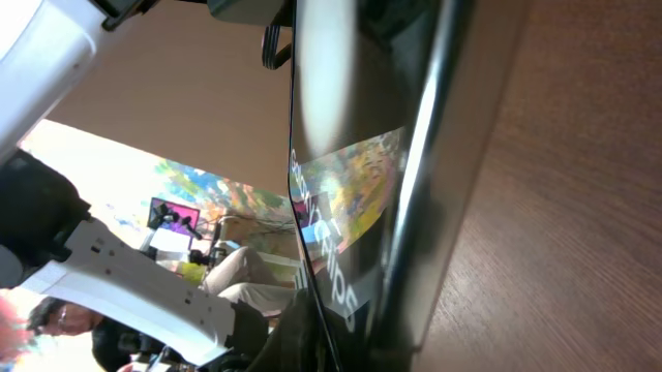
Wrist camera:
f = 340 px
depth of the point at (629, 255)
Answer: The point at (629, 255) sits about 191 mm away.
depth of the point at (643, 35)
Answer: The point at (643, 35) sits about 220 mm away.
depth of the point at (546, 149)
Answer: The point at (546, 149) sits about 258 mm away.
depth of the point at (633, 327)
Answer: The point at (633, 327) sits about 180 mm away.
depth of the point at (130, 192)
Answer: The point at (130, 192) sits about 2282 mm away.
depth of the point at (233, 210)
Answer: The point at (233, 210) sits about 2467 mm away.
